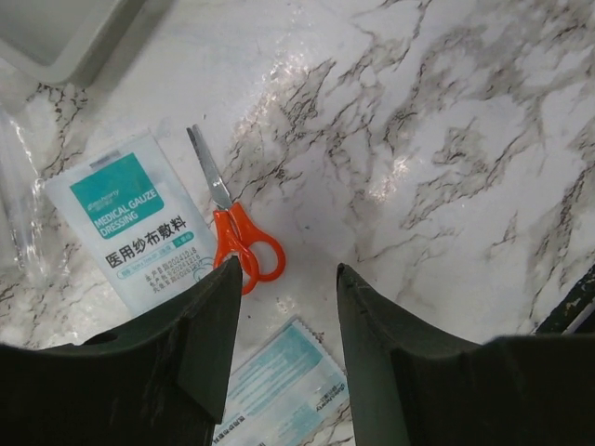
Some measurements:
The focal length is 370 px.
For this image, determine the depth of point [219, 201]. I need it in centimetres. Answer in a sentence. Point [219, 201] appears at a camera distance of 19.4 cm.
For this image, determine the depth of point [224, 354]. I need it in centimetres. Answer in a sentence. Point [224, 354] appears at a camera distance of 12.5 cm.
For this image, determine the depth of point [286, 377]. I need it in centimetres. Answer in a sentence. Point [286, 377] appears at a camera distance of 21.0 cm.
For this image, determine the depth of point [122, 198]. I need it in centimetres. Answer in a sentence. Point [122, 198] appears at a camera distance of 18.5 cm.
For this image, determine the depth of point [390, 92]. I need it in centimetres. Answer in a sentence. Point [390, 92] appears at a camera distance of 20.1 cm.
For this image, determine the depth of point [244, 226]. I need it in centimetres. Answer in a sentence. Point [244, 226] appears at a camera distance of 19.6 cm.
